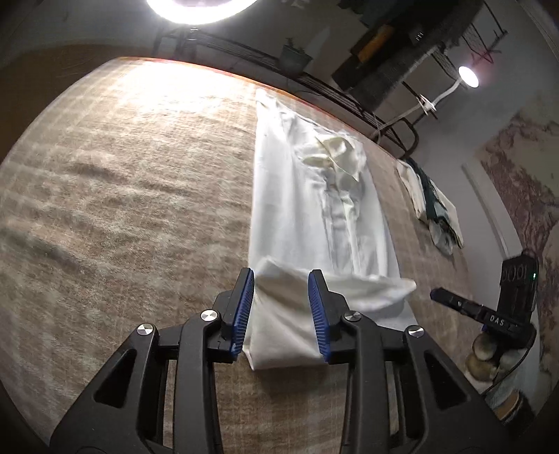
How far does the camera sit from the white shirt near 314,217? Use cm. 24.5
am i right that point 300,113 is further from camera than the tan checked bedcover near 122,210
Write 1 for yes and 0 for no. 1
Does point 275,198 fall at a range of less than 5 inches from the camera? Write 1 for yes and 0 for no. 0
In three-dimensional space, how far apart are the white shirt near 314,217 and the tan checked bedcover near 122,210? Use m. 0.201
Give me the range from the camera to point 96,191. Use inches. 5.8
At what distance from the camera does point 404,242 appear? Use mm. 335
